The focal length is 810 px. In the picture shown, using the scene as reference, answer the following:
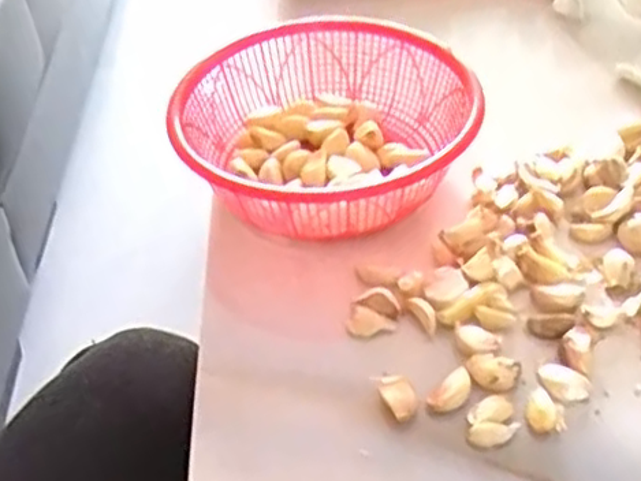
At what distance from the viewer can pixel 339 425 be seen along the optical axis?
37.4 centimetres

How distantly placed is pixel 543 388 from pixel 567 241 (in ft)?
0.36

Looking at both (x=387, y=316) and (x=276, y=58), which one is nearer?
(x=387, y=316)

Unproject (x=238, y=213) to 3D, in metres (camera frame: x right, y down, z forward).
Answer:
(-0.047, -0.015, 0.459)

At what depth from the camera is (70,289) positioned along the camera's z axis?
123.9 cm

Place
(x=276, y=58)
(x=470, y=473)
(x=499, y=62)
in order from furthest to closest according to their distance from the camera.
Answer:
(x=499, y=62) > (x=276, y=58) > (x=470, y=473)

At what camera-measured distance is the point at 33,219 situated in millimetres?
1155

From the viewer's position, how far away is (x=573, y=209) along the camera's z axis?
46.3 centimetres

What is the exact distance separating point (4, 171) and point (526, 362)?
2.861 feet

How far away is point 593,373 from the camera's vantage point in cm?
38.3

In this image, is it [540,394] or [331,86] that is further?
[331,86]

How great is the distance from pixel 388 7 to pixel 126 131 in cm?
81.0

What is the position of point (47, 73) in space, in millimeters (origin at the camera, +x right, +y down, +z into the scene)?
(-392, -240, 1160)

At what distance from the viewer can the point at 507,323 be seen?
410mm

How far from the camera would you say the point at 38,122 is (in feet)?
3.82

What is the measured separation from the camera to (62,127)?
1228 millimetres

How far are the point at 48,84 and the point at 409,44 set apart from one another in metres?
0.80

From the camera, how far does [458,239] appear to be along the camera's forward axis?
435mm

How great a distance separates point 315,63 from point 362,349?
0.705 feet

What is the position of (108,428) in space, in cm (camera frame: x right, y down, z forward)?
(-10.9, 9.7, 41.8)

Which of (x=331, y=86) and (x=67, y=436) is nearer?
(x=67, y=436)

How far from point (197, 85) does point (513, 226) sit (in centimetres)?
20.4

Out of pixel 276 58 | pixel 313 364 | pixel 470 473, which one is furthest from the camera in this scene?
pixel 276 58
